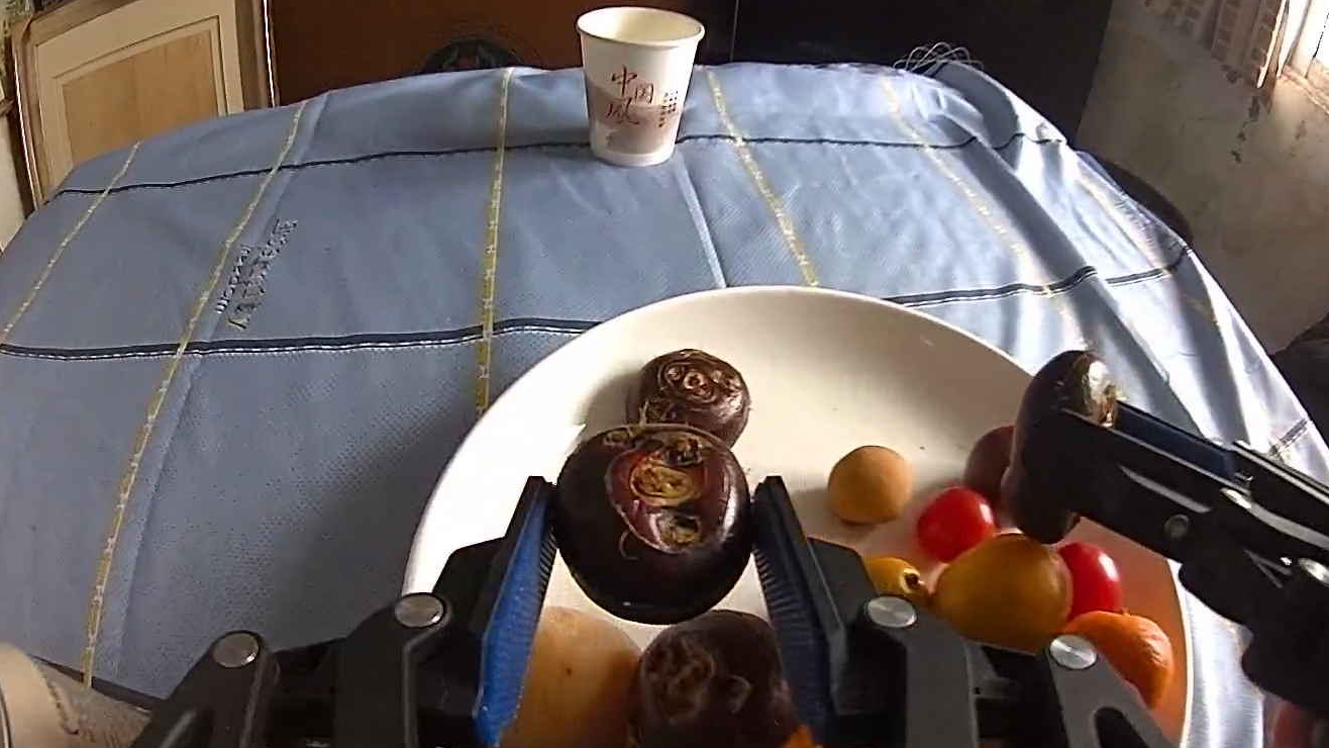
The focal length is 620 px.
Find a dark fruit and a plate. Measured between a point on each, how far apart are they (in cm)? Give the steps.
Dark fruit: at (647, 517), depth ≈ 10.6 cm
Plate: at (838, 371), depth ≈ 24.1 cm
Offset across the image ≈ 7.8 cm
Depth offset = 24.1 - 10.6 = 13.5 cm
Total distance = √(offset across the image² + depth offset²) = √(7.8² + 13.5²) = 15.6 cm
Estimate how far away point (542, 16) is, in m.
1.016
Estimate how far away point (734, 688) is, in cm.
11.2
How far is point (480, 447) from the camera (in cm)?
17.7
